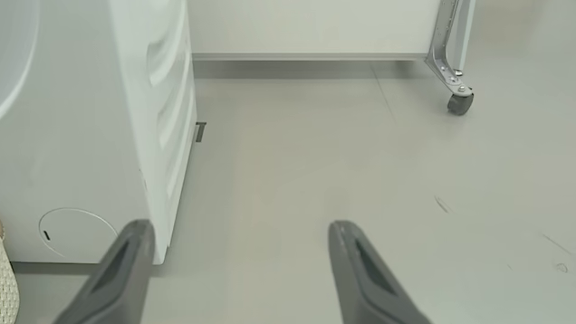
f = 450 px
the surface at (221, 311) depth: 59.6 cm
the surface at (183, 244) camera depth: 69.8 cm
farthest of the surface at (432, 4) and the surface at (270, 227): the surface at (432, 4)
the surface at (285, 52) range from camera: 114.8 cm
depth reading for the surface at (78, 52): 43.2 cm
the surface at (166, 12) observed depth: 67.1 cm
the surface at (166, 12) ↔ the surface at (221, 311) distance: 44.0 cm
